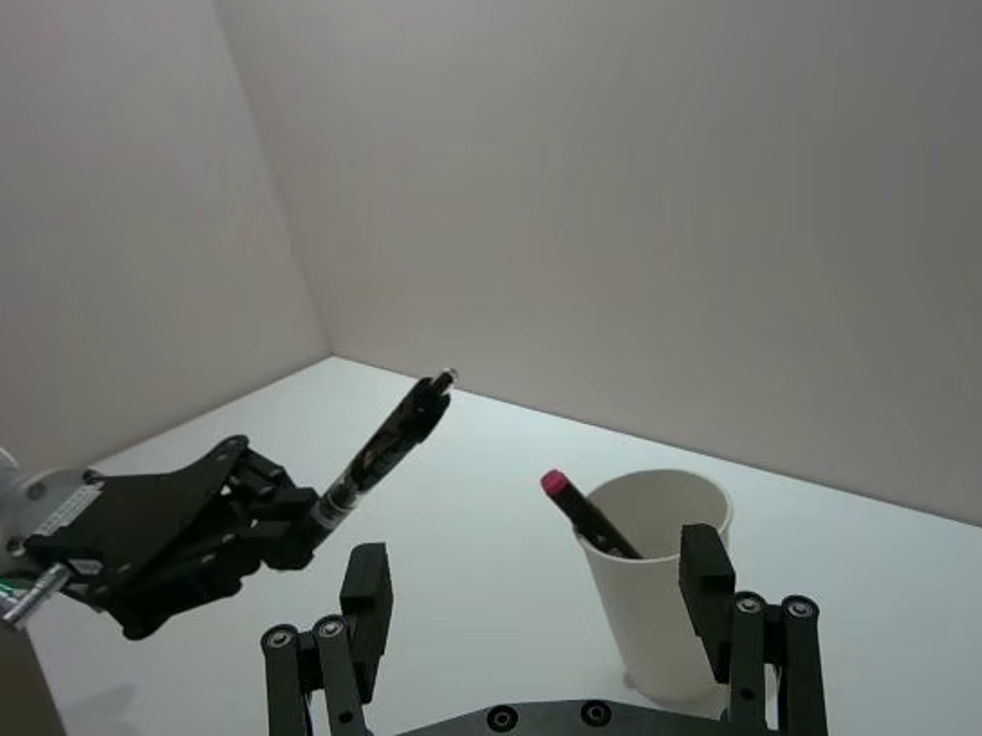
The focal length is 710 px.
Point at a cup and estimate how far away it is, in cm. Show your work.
Location: (652, 504)
Edges: (639, 691), (660, 470)
Apparent size = √((660 - 639)² + (691 - 470)²) = 222 px
True size ≈ 12.9 cm
Distance = focal length × true size / apparent size = 710 × 12.9 / 222 = 41.3 cm
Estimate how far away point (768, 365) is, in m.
0.56
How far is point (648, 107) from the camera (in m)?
0.54
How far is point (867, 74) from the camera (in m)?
0.42
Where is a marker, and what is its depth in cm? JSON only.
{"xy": [587, 518], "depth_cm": 38.5}
